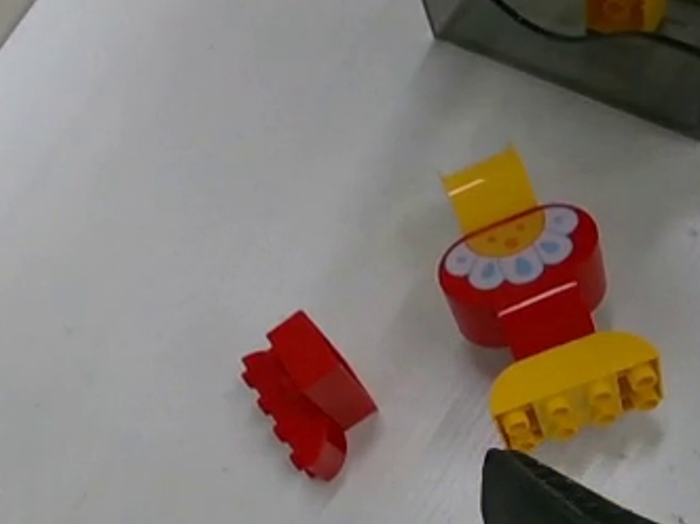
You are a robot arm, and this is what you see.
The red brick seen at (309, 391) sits 338 mm from the camera.
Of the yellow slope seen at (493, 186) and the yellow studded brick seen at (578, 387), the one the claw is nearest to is the yellow studded brick.
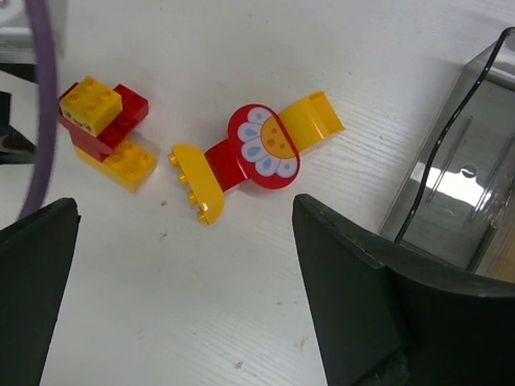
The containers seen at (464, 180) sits 309 mm from the camera.
